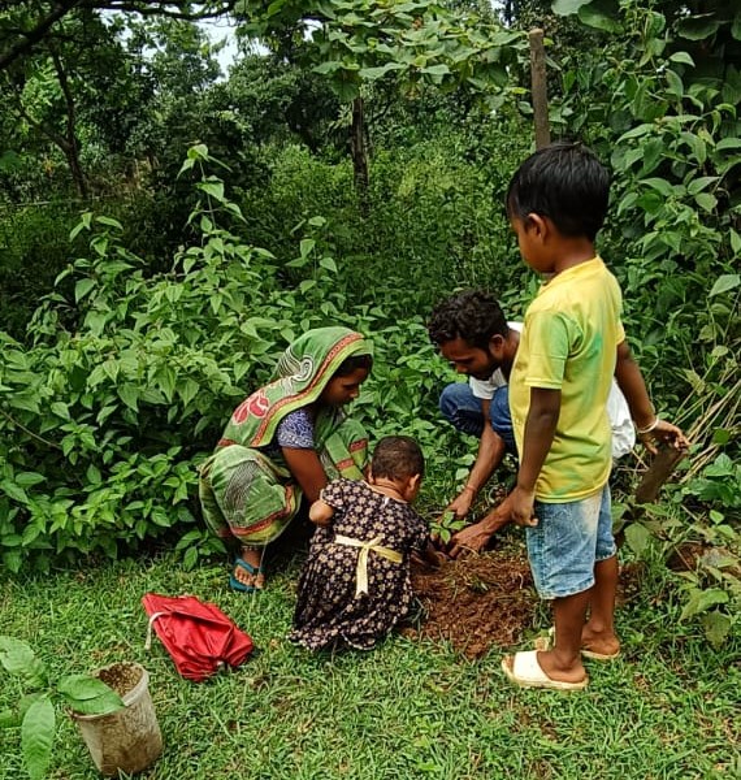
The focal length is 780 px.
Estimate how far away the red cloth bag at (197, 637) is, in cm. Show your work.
Edges: (149, 593), (223, 668)
Real span: about 31.2 cm
Span in pixels = sqrt((223 - 149)^2 + (668 - 593)^2) = 105 px
Distance = focal length * real span / span in pixels = 780 * 31.2 / 105 = 231.8 cm
